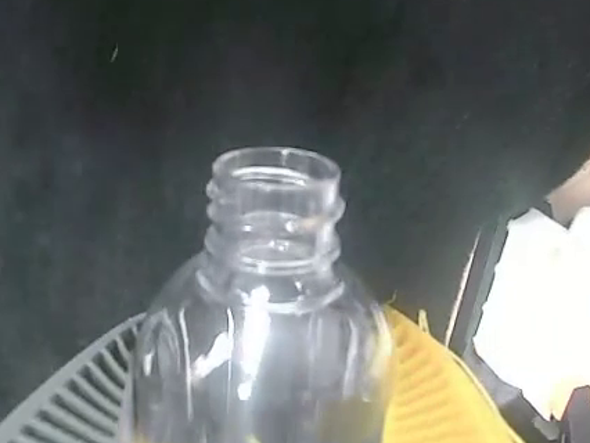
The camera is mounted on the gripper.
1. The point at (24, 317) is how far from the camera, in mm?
160
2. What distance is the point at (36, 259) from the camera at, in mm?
155
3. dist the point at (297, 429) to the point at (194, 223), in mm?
77
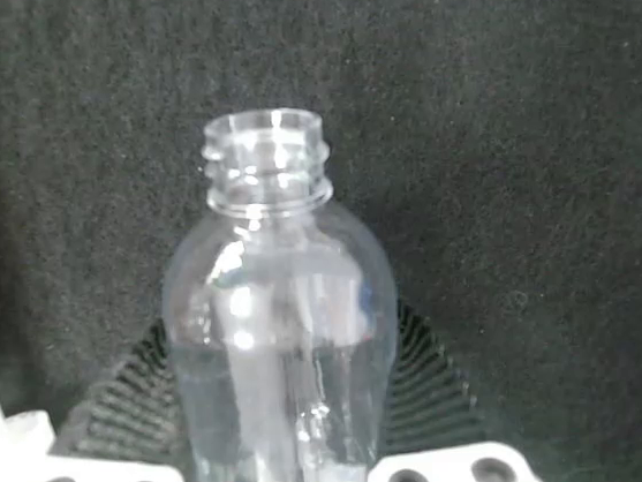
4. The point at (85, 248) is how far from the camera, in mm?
132
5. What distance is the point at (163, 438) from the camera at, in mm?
90
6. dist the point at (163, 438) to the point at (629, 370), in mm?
121
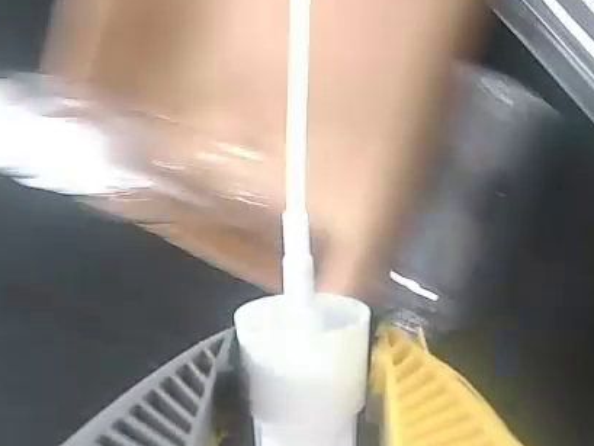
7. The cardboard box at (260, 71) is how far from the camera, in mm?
336
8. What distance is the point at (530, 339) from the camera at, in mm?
272
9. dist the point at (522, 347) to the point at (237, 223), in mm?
147
